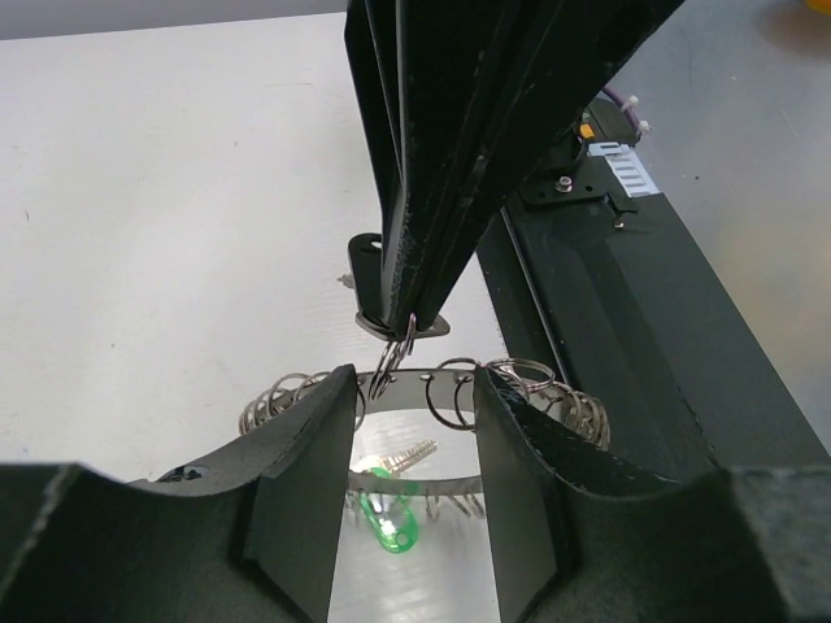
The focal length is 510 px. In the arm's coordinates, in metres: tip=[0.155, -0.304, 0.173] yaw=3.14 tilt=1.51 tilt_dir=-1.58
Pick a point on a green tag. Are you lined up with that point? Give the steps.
Green tag: pixel (391, 518)
Spot straight below the gripper: (412, 378)
Offset right in the picture ≈ -0.012 m
Offset up in the picture ≈ 0.002 m
Picture right, in the arm's axes = (cos(yaw), sin(yaw)) = (cos(3.14), sin(3.14)) = (-1.000, 0.002)
Picture up, in the arm's axes = (-sin(yaw), cos(yaw)) = (-0.002, -1.000)
Move = offset right × picture right + offset up × picture up = -0.012 × (-1.000, 0.002) + 0.002 × (-0.002, -1.000) = (0.012, -0.002) m
Target = tip + move = (0.155, -0.304) + (0.012, -0.002) = (0.167, -0.306) m
Distance to move = √(0.012² + (-0.002)²) = 0.012 m
Lined up (within 0.02 m)? 0.012 < 0.02, so yes
